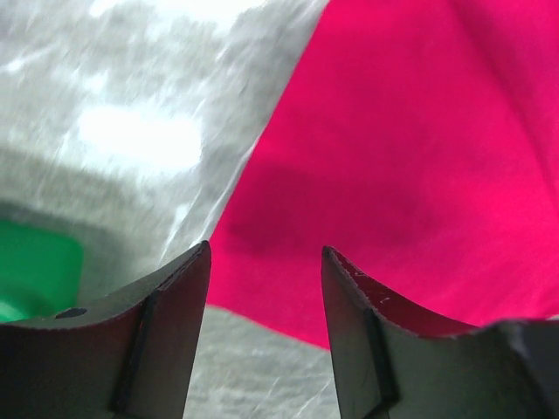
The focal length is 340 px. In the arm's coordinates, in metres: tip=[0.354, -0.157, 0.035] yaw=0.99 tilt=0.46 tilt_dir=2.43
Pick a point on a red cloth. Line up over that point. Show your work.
Red cloth: pixel (406, 154)
Spot straight below the gripper: (263, 227)
Error right in the picture ~ 0.066 m
Error up in the picture ~ 0.038 m
Picture right, in the arm's axes = (cos(yaw), sin(yaw)) = (cos(0.99), sin(0.99)) = (0.549, 0.836)
Picture up, in the arm's axes = (-sin(yaw), cos(yaw)) = (-0.836, 0.549)
Move = error right * picture right + error up * picture up = 0.066 * (0.549, 0.836) + 0.038 * (-0.836, 0.549) = (0.004, 0.076) m
Target = tip + move = (0.354, -0.157) + (0.004, 0.076) = (0.358, -0.081) m
Distance to move = sqrt(0.004**2 + 0.076**2) = 0.076 m
Lined up before the move (within 0.02 m)? 0.076 >= 0.02, so no
